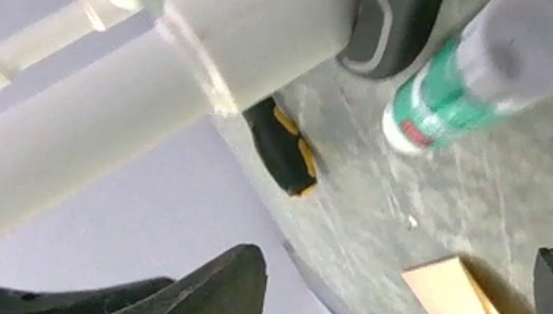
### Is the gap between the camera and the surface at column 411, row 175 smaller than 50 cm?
yep

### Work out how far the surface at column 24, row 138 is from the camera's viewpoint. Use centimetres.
17.3 cm

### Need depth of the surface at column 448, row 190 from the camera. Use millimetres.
221 mm

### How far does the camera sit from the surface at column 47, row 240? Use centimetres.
78.4 cm

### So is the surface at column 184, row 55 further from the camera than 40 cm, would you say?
nope

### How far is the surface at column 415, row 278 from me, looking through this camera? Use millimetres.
331 mm

